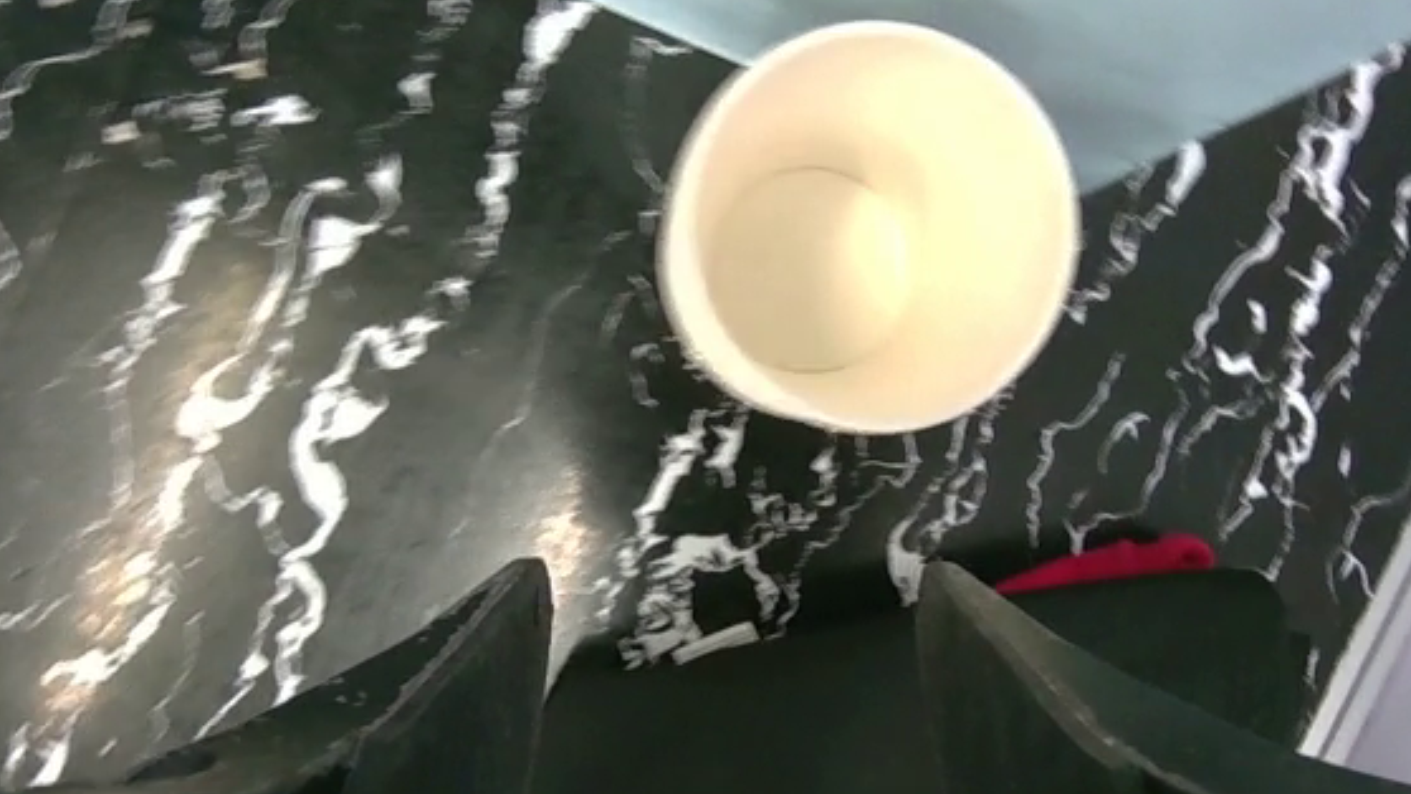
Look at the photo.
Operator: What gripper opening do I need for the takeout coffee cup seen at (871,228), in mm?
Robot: 89 millimetres
